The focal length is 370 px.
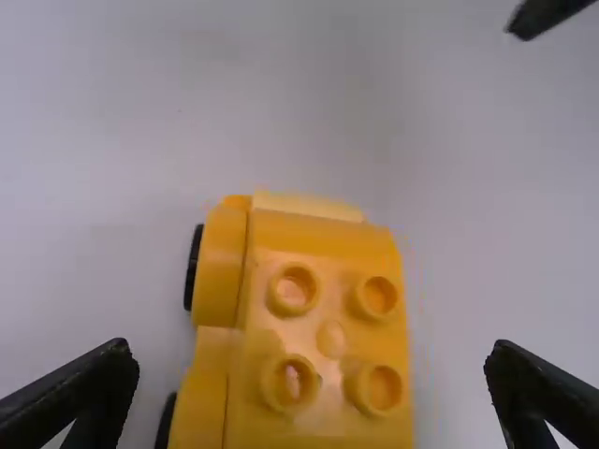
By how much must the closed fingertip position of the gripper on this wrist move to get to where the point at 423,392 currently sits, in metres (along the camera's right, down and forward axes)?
(0.041, 0.024, 0.034)

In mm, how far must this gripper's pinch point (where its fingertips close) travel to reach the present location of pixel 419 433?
59

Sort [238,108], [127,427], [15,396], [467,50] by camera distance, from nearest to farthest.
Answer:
[15,396], [127,427], [238,108], [467,50]

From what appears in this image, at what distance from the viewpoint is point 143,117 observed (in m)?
0.14

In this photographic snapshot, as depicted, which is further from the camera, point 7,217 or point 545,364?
point 7,217

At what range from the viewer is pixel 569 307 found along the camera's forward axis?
0.16m

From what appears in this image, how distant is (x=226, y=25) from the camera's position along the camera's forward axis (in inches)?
6.72

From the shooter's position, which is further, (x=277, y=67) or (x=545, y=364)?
(x=277, y=67)

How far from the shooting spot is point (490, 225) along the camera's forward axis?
16.6cm

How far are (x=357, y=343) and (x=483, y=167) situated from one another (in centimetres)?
14.0

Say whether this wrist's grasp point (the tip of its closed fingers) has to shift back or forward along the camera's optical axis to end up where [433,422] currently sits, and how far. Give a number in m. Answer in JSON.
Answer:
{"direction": "forward", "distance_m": 0.031}

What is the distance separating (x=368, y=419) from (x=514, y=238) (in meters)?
0.13

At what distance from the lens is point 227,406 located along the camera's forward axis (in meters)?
0.07

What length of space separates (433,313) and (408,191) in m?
0.05

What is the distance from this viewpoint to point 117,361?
8.6 cm

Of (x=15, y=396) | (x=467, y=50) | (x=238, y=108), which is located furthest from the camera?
(x=467, y=50)

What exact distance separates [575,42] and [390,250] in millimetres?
265

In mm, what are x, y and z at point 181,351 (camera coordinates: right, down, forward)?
(-40, 39, 114)

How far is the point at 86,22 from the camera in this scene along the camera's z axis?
0.497 feet

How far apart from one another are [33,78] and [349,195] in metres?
0.13

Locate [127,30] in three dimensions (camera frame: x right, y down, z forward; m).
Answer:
(-0.077, -0.085, 0.155)

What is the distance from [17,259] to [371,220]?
123 mm

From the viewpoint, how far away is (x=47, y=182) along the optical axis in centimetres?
12.3

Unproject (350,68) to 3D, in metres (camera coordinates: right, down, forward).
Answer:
(0.021, -0.079, 0.181)

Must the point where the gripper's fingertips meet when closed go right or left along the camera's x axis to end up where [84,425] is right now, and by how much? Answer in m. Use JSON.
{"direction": "left", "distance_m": 0.050}

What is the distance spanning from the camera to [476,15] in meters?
0.23
